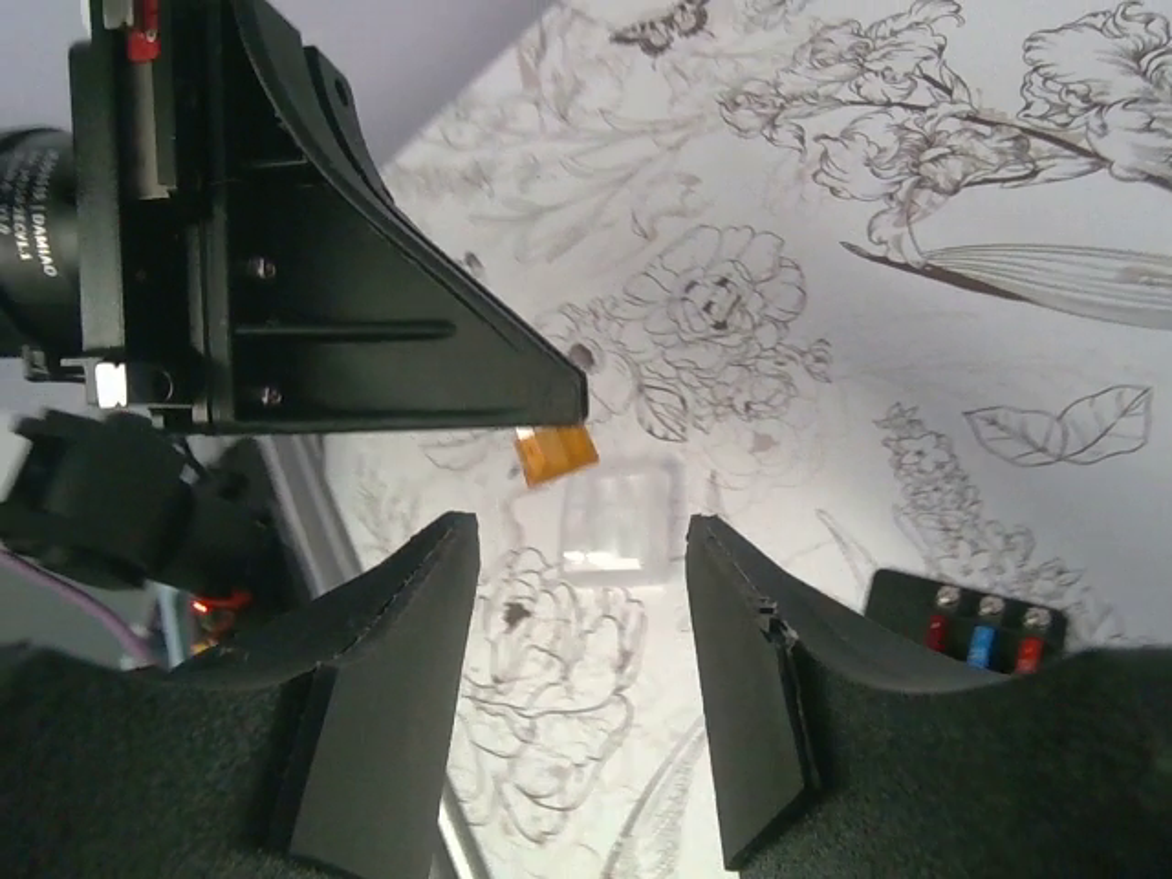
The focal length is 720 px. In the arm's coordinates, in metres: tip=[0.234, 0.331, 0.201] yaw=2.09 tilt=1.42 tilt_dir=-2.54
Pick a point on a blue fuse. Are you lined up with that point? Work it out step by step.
Blue fuse: pixel (982, 636)
Where the gripper would land, going straight down: (788, 695)
Error right in the image ~ 0.076 m
Error up in the image ~ 0.008 m
Image right, in the arm's axes = (cos(yaw), sin(yaw)) = (cos(2.09), sin(2.09)) = (-0.496, 0.868)
Image up, in the arm's axes = (-sin(yaw), cos(yaw)) = (-0.868, -0.496)
Move = error right * image right + error up * image up = 0.076 * (-0.496, 0.868) + 0.008 * (-0.868, -0.496) = (-0.045, 0.062) m
Target = tip + move = (0.234, 0.331) + (-0.045, 0.062) = (0.189, 0.393) m
Distance to move = sqrt((-0.045)**2 + 0.062**2) = 0.077 m
Lined up (within 0.02 m)? 0.077 >= 0.02, so no
